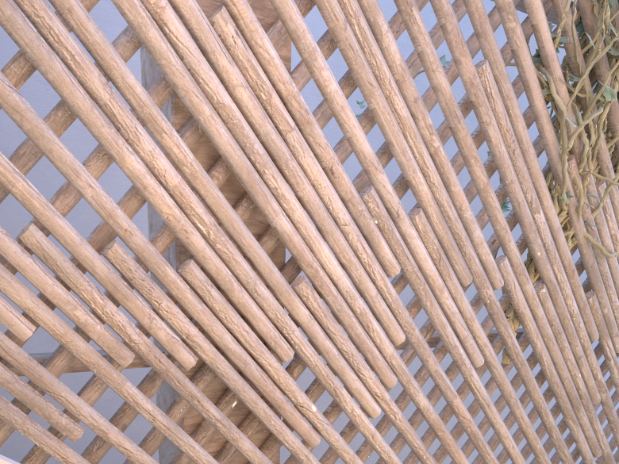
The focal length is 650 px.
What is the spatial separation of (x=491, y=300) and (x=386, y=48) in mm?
612

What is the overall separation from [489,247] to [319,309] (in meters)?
0.60

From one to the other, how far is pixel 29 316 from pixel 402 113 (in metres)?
0.84

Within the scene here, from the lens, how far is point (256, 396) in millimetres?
1317

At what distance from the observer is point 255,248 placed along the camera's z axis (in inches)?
51.6

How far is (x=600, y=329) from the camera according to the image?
2030 millimetres

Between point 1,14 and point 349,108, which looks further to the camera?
point 349,108

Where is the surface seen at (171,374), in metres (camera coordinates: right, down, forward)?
(-0.25, 0.24, 1.21)

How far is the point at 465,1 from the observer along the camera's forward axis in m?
1.63

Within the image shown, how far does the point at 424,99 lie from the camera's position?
5.40 ft

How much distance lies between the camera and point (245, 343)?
51.4 inches

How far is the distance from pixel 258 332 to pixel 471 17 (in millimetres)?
794

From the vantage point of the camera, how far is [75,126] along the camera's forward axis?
2.66 metres

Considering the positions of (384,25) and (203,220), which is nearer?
(203,220)

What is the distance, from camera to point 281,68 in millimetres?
1348

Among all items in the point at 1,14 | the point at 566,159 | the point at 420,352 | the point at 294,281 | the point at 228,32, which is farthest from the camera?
the point at 566,159

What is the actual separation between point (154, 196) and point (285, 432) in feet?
1.69

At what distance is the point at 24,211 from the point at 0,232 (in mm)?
1601

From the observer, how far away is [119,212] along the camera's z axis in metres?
1.17

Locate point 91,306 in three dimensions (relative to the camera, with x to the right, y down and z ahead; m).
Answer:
(-0.36, 0.11, 1.13)

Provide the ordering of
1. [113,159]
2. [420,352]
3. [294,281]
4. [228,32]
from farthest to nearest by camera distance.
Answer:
[420,352] → [294,281] → [228,32] → [113,159]

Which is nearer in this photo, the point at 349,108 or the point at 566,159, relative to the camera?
the point at 349,108

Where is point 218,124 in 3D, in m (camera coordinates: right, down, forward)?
(-0.15, -0.17, 1.27)
